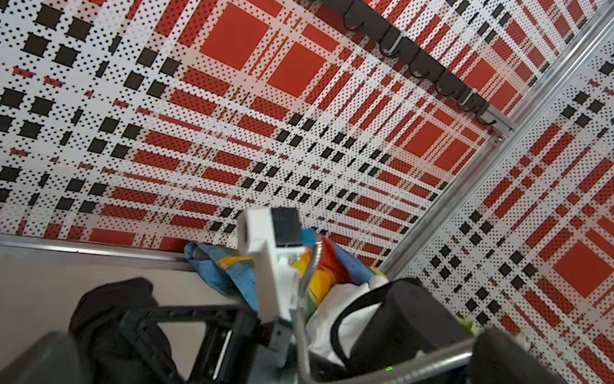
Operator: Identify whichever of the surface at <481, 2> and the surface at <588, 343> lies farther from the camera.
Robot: The surface at <588, 343>
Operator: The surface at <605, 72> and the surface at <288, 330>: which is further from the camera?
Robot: The surface at <605, 72>
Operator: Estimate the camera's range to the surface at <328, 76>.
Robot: 61.7 cm
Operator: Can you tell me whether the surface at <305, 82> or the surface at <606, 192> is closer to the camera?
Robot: The surface at <305, 82>
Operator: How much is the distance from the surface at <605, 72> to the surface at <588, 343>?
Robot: 47.4 cm
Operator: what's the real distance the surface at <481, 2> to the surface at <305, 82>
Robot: 31.7 cm
